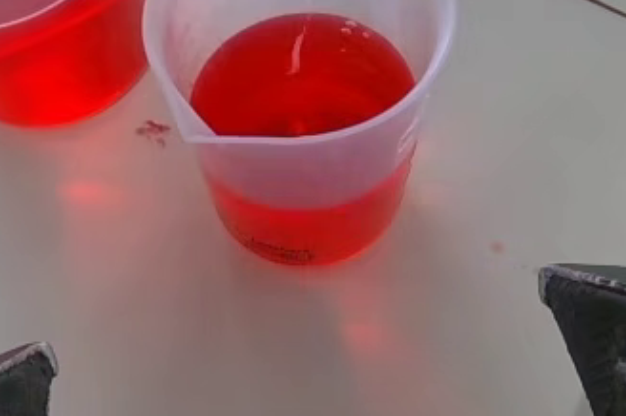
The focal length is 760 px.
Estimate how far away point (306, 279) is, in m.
0.246
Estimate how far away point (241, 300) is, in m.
0.246
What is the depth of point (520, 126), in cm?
26.2
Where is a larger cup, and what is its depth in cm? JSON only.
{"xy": [312, 199], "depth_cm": 20.6}
